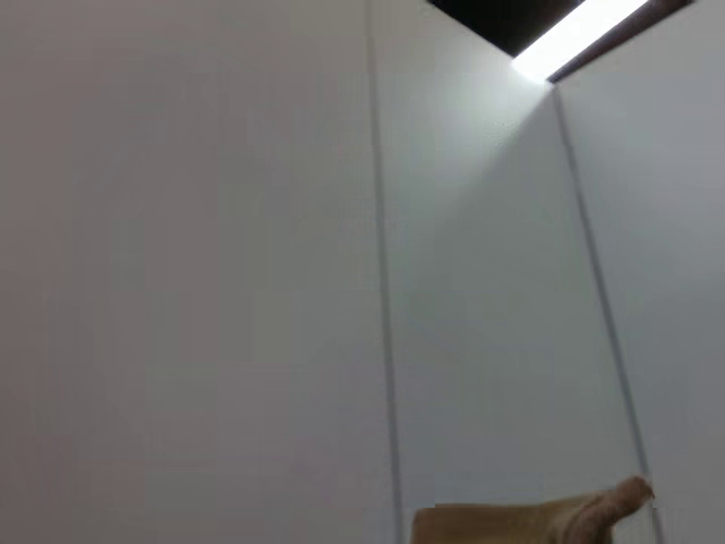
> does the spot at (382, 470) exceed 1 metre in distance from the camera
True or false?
false
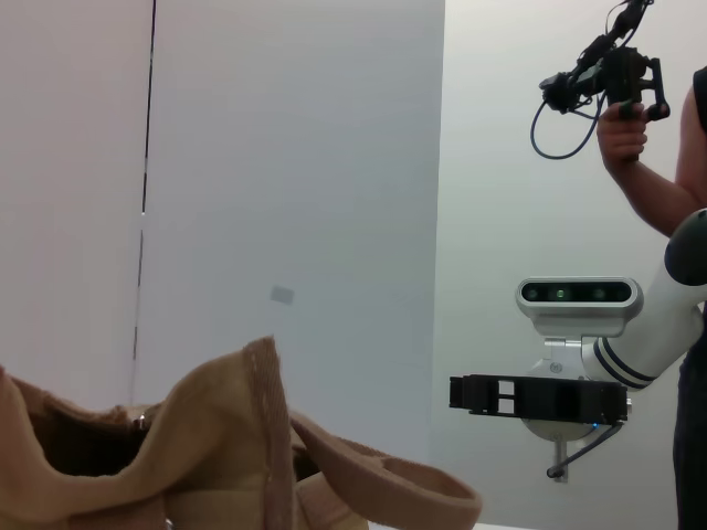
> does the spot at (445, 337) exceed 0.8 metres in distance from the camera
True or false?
true
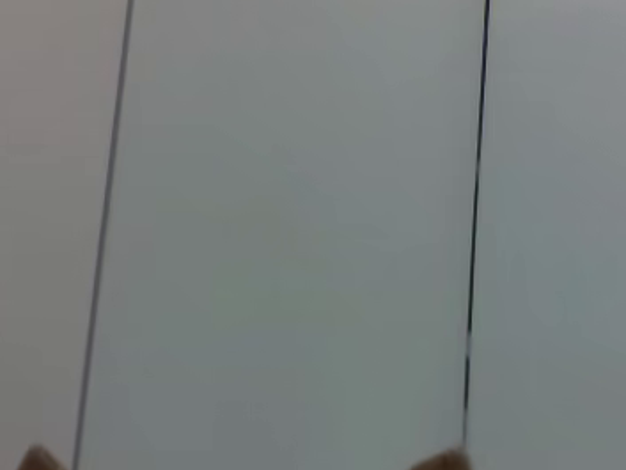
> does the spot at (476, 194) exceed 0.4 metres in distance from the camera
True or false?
true
